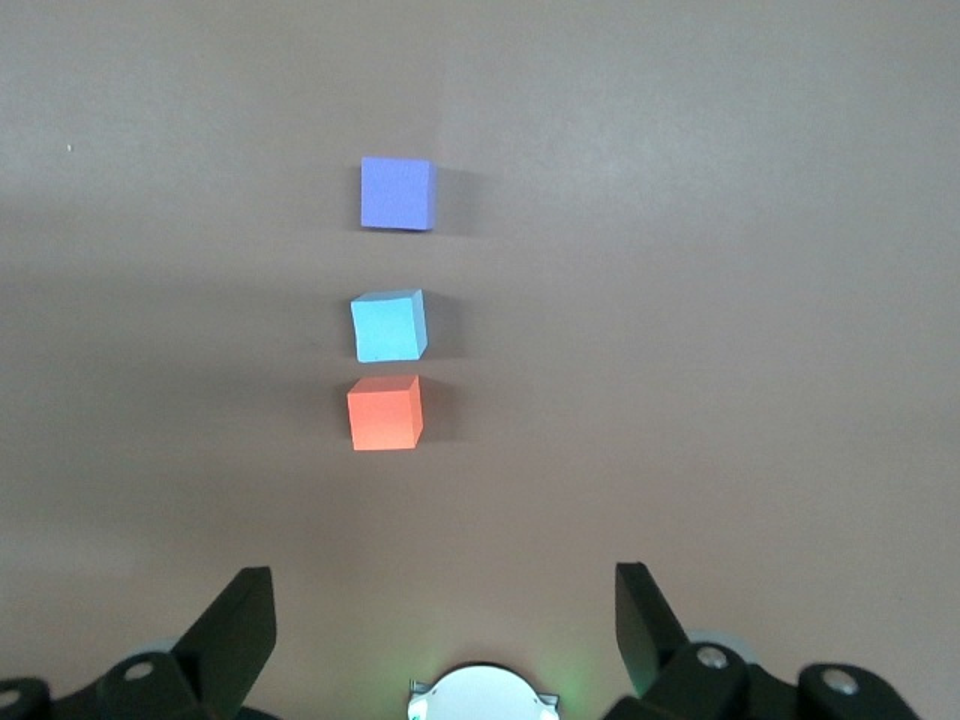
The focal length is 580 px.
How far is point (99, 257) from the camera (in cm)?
59.8
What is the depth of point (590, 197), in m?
0.568
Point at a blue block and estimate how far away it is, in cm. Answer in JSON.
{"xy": [398, 188], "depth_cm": 51.4}
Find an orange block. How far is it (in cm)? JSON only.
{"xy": [384, 404], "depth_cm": 56.8}
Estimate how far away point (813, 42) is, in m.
0.526
